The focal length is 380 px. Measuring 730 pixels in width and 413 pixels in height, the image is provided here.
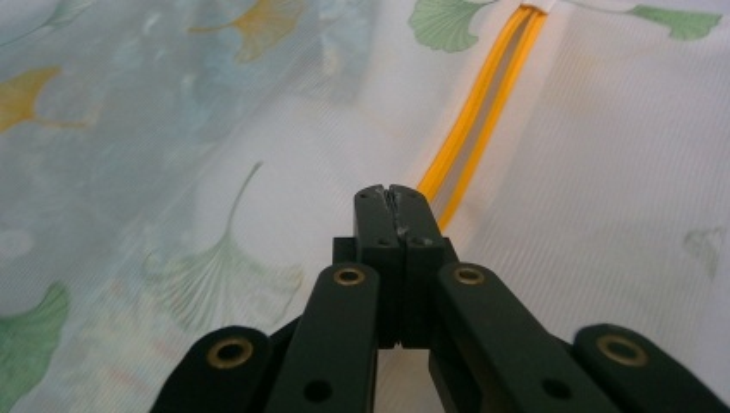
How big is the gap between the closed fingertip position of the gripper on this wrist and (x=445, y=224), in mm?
29

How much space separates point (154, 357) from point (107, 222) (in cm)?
5.9

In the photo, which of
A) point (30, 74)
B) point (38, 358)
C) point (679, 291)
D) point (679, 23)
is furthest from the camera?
point (30, 74)

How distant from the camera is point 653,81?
0.474 ft

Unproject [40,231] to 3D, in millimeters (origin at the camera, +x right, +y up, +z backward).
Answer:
(-130, -10, -149)

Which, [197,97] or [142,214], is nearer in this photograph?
[142,214]

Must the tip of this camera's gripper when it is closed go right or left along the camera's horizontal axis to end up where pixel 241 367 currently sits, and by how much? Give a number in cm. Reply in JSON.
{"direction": "left", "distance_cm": 2.7}

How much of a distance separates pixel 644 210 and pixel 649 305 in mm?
32

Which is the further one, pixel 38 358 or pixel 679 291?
pixel 38 358

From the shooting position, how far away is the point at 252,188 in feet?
0.499

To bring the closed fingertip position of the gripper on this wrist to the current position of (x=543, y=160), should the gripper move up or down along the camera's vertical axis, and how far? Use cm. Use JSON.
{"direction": "up", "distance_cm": 2.3}

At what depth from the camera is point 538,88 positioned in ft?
0.505

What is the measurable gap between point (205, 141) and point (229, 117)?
15mm

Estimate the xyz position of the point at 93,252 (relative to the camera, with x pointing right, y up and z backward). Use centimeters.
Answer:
(-10.5, -1.8, -14.4)

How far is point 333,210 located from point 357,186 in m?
0.014

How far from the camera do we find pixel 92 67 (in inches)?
7.29

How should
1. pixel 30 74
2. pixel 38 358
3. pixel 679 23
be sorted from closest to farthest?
pixel 38 358 < pixel 679 23 < pixel 30 74

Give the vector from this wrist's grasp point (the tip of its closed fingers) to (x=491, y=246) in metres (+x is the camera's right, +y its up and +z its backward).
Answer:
(0.034, -0.007, -0.015)

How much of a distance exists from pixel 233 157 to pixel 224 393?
12.3cm

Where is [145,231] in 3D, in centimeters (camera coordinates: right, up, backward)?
(-8.6, -1.0, -14.7)

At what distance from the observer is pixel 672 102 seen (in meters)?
0.138

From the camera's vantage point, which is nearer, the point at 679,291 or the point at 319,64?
the point at 679,291

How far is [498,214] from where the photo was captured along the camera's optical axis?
0.433 ft

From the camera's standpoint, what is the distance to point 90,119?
0.561ft

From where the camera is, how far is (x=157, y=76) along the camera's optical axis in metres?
0.180

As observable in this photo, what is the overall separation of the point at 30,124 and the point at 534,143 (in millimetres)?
222

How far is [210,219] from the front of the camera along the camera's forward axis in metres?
0.147
